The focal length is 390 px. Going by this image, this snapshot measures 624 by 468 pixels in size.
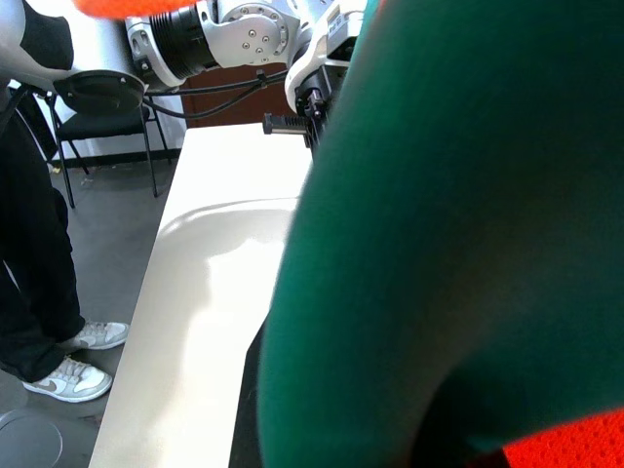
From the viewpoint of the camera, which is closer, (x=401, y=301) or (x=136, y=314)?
(x=401, y=301)

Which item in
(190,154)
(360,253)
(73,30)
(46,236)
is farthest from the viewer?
(46,236)

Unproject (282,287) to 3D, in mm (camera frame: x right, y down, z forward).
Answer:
(-4, 9, 62)

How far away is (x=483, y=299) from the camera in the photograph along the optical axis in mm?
60

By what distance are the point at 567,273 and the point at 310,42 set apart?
0.842 feet

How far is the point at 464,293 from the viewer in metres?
0.060

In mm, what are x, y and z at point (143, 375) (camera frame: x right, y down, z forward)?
(-111, 96, 258)

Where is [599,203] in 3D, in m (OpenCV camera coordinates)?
(0.046, -0.005, 0.059)

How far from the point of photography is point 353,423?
64 millimetres

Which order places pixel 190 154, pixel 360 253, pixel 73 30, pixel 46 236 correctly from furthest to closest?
pixel 46 236 > pixel 190 154 > pixel 73 30 > pixel 360 253

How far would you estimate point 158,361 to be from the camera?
0.880ft

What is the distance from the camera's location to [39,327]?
95.8 cm

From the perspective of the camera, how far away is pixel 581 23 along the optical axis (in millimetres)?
38

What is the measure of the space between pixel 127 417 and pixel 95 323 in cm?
105.2

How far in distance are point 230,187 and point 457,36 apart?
439 mm

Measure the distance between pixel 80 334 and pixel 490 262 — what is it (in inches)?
49.56

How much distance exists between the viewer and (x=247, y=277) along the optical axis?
1.097ft

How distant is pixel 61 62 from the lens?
0.282 metres

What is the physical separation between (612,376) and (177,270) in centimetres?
32.7

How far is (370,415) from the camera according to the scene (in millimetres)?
64

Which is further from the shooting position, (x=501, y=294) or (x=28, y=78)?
(x=28, y=78)

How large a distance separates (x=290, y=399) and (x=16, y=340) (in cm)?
111.9

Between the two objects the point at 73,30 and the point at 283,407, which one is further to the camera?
the point at 73,30
